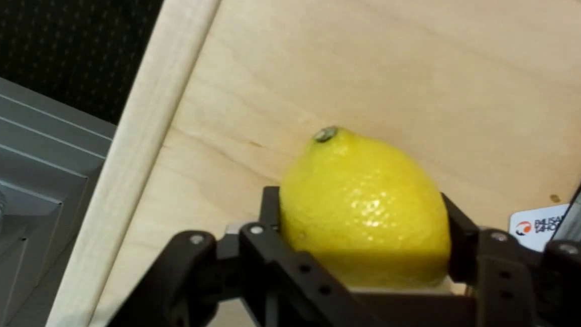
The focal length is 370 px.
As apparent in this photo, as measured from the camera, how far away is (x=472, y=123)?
0.178 m

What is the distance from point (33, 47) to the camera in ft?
2.668

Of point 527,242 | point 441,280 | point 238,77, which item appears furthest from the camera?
point 527,242

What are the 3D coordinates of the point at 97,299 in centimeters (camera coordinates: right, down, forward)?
(-10.1, 7.1, 19.2)

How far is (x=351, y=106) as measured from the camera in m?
0.171

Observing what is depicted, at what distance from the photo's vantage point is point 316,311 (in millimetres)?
79

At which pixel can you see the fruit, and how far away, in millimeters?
(364,220), 126 millimeters

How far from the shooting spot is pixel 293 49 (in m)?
0.160

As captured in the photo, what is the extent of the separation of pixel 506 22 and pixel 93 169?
52.8cm

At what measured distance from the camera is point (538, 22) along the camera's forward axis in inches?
6.43

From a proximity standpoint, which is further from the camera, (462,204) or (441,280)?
(462,204)

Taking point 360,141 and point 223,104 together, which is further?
point 223,104

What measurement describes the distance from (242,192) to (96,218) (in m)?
0.069

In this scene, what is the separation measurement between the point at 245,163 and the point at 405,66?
86 millimetres

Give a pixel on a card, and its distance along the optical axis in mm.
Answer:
(533, 225), 200 mm

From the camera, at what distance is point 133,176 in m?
0.168

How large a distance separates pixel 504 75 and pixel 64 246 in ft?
1.837

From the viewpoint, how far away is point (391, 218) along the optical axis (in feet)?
0.413

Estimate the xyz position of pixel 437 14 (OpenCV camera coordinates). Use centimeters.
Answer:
(6.3, -6.4, 15.9)
